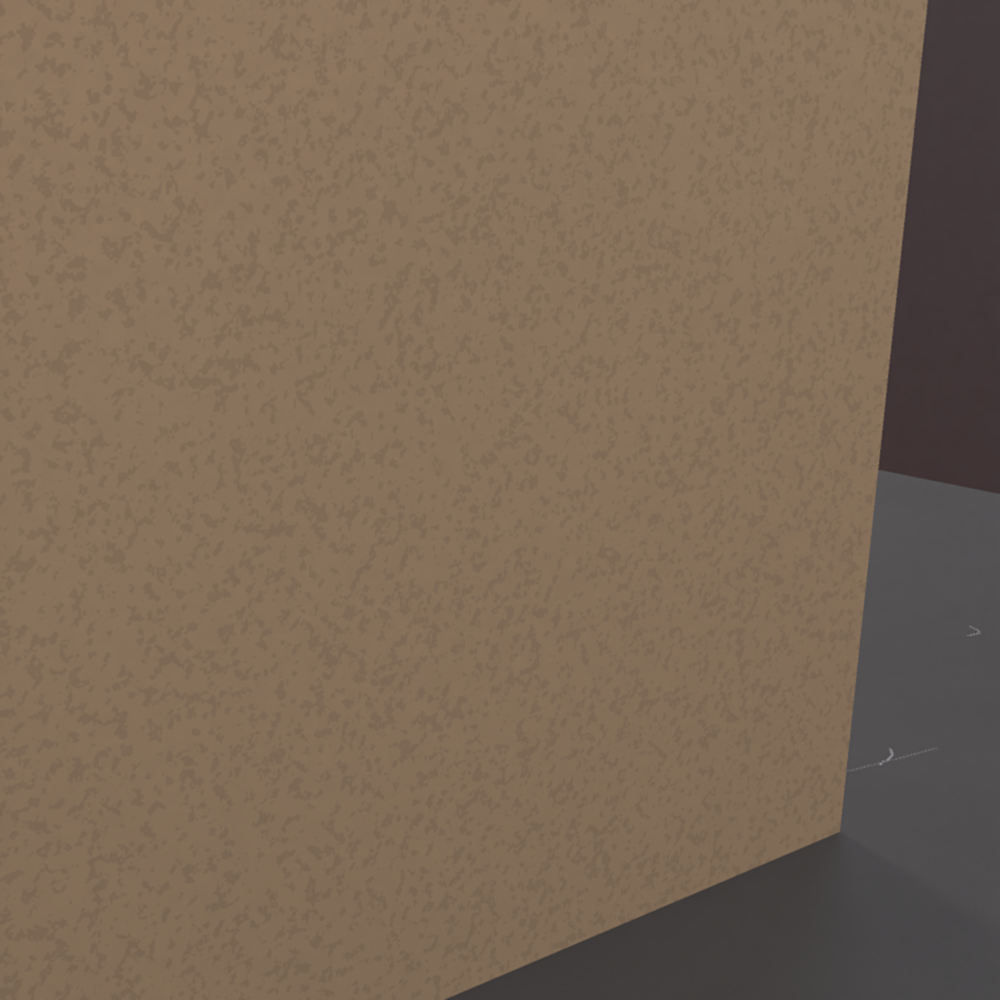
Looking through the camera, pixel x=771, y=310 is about 32.9cm away.
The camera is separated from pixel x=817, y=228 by 33.1cm.
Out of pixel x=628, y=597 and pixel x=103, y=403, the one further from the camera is pixel x=628, y=597.
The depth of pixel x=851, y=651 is 36.6cm.
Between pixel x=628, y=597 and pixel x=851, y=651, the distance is 5.7cm.
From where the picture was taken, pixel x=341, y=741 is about 29.4cm away.
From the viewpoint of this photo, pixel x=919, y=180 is 251.2cm away.
